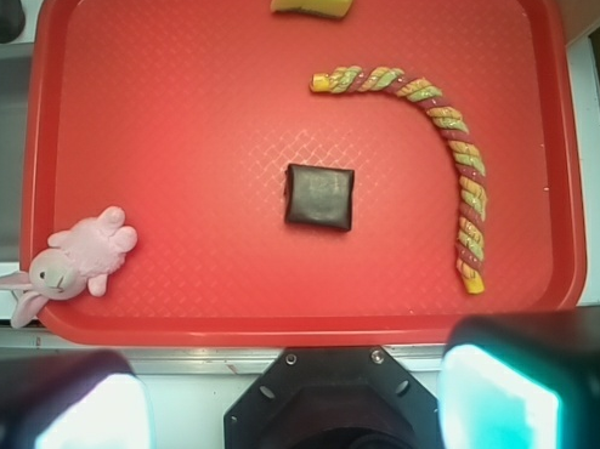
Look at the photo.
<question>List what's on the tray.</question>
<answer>plush bunny, dark square block, twisted multicoloured rope-like item, yellow object</answer>
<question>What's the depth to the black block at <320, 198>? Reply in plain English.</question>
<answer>The depth is 27.1 centimeters.</answer>
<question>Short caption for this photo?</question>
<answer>Assorted small objects on a red tray</answer>
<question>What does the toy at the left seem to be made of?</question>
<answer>It seems to be made of soft, plush fabric.</answer>
